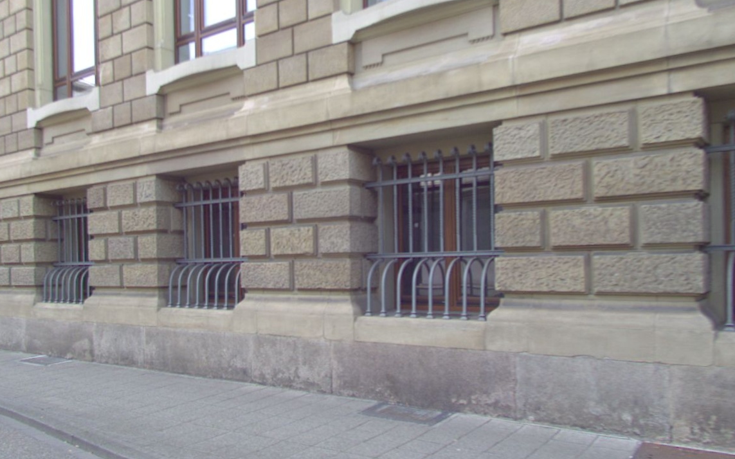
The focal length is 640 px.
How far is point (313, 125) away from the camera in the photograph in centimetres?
714

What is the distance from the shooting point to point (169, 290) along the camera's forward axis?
879 cm

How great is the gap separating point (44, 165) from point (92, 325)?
109 inches

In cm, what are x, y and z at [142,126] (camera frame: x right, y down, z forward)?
(-319, -141, 887)

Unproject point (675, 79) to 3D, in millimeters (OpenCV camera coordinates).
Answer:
(2380, -1130, 5350)

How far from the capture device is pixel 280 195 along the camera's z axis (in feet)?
24.3

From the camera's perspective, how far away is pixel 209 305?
27.3 feet

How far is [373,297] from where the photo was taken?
22.7ft

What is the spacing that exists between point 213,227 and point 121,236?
1.34 metres

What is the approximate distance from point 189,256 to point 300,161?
279 centimetres

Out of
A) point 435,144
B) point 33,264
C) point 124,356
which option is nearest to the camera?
point 435,144

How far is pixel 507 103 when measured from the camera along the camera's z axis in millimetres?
6009

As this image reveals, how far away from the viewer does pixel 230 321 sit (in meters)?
7.70

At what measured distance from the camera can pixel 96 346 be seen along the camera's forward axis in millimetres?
9139

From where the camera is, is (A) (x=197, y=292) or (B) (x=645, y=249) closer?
(B) (x=645, y=249)

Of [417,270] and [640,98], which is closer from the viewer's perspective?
[640,98]

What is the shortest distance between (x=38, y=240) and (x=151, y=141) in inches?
140

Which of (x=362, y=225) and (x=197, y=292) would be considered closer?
(x=362, y=225)

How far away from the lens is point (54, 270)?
10460 mm

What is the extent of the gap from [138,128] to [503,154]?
5.36m

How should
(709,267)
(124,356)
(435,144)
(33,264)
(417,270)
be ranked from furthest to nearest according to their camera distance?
(33,264), (124,356), (417,270), (435,144), (709,267)

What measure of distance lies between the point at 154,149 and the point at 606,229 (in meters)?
5.78

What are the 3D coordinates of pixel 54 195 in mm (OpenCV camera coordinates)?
(-5479, -596, 10803)
